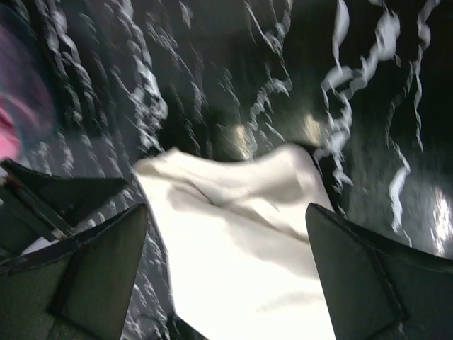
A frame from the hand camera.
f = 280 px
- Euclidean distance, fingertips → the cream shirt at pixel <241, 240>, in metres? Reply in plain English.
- roughly 0.113 m
